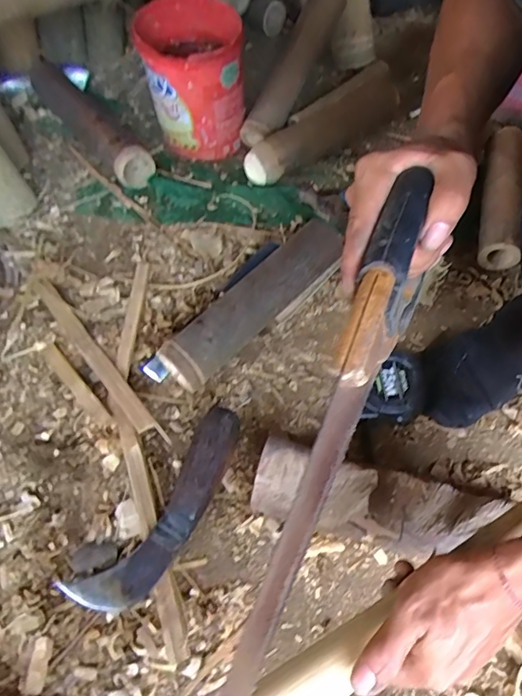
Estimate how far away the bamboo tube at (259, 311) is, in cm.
57.9
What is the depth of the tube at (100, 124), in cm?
71.4
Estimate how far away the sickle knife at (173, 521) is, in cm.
47.2
